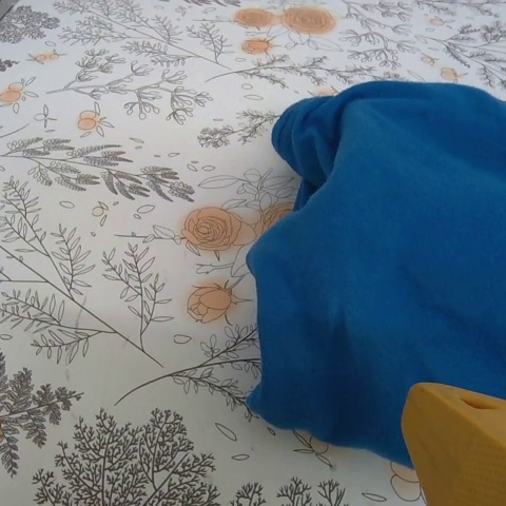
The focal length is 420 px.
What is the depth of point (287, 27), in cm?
30.4
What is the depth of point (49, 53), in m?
0.28
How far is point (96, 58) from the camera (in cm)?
27.9
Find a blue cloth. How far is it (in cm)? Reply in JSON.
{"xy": [393, 279], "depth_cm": 12.7}
